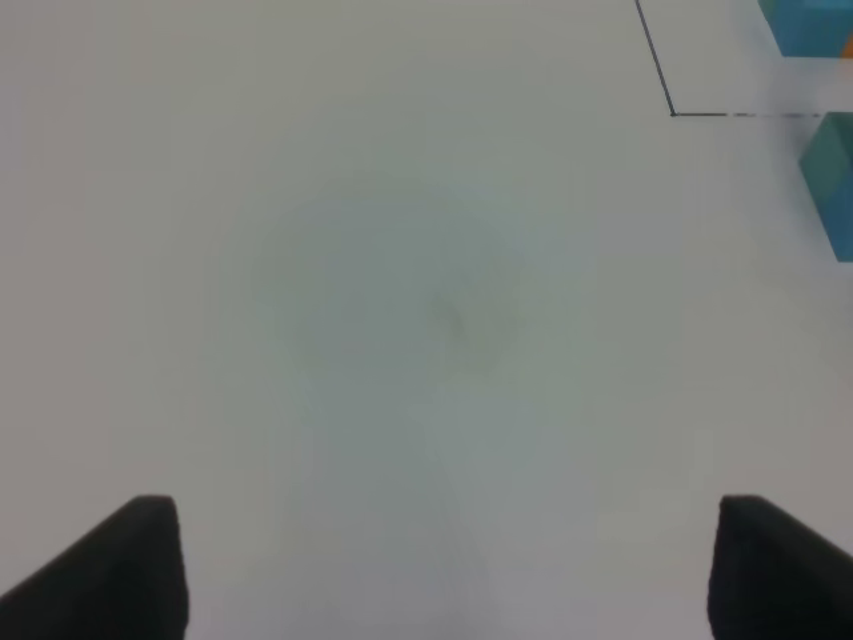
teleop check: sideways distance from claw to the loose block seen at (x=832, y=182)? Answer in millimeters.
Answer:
232 millimeters to the right
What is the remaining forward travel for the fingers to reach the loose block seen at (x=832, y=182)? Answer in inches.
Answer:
approximately 14.5 inches
